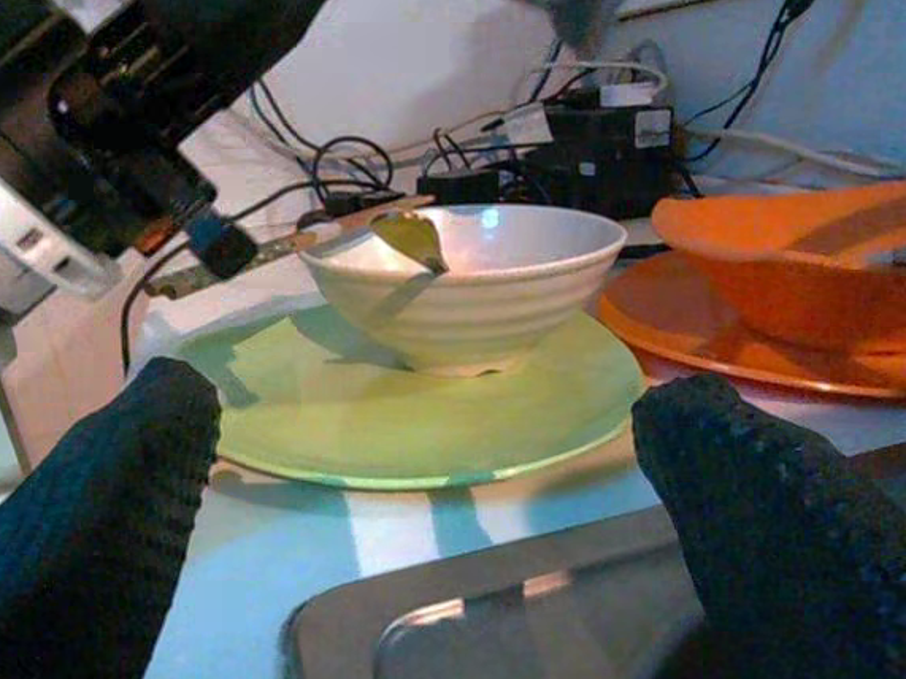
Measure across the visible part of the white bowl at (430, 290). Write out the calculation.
True span ≈ 12.6 cm
Opposite edges: (319, 290), (595, 290)
Span in pixels = 595 - 319 = 276 px
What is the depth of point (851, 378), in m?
0.287
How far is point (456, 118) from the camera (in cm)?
79.1
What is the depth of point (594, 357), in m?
0.306
